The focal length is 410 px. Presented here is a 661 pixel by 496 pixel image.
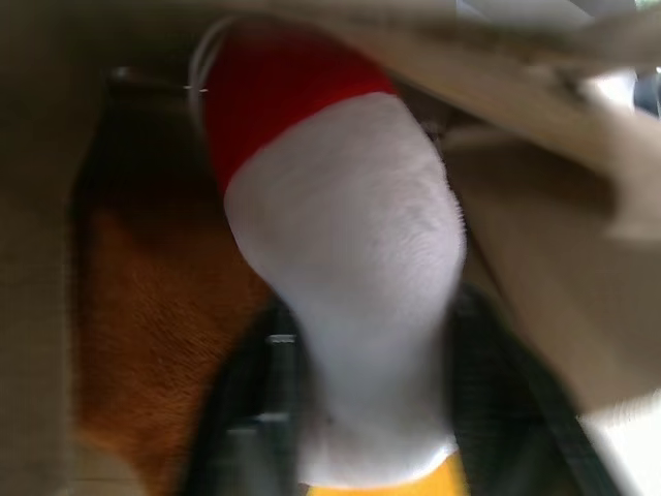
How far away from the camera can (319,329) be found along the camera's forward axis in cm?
7.5

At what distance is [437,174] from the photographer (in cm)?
7.9

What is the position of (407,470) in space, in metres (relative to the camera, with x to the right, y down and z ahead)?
(0.017, 0.046, 0.086)

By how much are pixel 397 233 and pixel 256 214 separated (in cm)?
2.7

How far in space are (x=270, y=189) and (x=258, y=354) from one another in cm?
3.1

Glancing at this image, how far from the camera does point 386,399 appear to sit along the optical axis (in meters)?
0.077

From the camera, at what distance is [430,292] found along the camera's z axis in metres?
0.073

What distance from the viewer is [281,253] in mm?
77

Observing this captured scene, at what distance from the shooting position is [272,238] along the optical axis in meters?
0.078

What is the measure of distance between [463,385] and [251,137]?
63mm

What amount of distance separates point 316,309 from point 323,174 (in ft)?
0.081

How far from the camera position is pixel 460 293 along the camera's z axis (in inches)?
3.07

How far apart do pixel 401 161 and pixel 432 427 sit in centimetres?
5.2

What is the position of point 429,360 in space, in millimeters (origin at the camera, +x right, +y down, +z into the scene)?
(19, 20, 76)

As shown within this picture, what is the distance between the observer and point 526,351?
0.069 m

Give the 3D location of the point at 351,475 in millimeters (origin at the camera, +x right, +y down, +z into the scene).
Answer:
(5, 47, 86)

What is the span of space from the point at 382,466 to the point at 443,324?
34 millimetres

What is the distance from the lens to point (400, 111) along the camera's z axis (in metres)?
0.082
